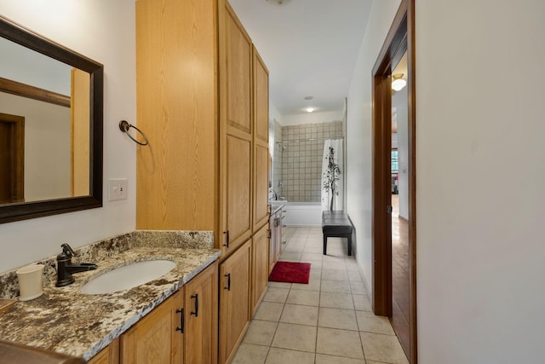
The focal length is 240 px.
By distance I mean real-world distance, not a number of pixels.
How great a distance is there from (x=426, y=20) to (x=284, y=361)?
210cm

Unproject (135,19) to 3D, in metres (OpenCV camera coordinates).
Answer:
(-0.83, -0.99, 1.48)

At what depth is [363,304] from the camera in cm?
235

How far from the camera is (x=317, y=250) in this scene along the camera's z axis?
13.4ft

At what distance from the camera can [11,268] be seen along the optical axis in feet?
2.92

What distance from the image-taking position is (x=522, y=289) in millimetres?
563

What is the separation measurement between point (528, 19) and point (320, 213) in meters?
5.36

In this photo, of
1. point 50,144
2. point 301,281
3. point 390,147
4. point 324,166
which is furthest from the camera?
point 324,166

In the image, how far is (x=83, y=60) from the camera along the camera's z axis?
3.83 feet

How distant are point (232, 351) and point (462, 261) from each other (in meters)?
1.51

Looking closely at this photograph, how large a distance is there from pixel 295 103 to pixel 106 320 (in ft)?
16.7

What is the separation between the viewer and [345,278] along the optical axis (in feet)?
9.71

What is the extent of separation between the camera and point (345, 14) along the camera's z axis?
7.66 feet

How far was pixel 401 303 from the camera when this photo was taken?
227 cm

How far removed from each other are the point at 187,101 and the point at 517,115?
55.0 inches

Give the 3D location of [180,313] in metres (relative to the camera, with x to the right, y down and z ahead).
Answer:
(-0.38, 0.54, 1.01)

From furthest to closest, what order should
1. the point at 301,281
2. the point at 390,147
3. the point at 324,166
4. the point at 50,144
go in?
the point at 324,166 → the point at 301,281 → the point at 390,147 → the point at 50,144

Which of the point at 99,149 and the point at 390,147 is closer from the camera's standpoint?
the point at 99,149

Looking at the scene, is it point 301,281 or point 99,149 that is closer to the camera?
point 99,149

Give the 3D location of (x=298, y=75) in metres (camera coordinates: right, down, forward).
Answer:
(0.40, -1.64, 3.74)

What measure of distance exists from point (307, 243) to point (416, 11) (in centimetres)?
384

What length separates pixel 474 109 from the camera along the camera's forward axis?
29.3 inches

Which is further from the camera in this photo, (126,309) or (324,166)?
(324,166)
